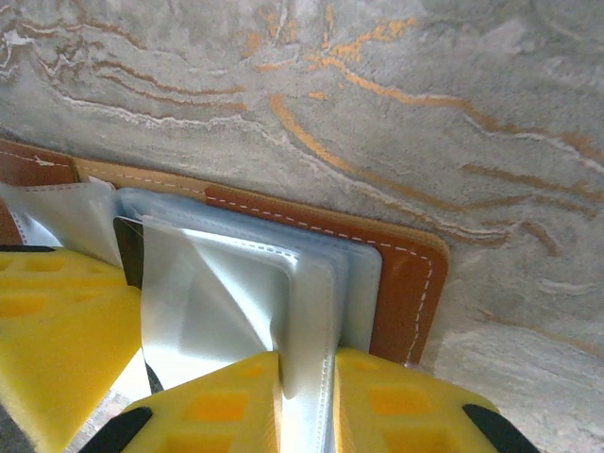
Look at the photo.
Question: I'm aiming for the leather at [413, 255]: left or right from here?
Answer: right

Question: Give me the depth of the leather at [413, 255]. (Unit: m) A rough figure will do.
Answer: about 0.08 m

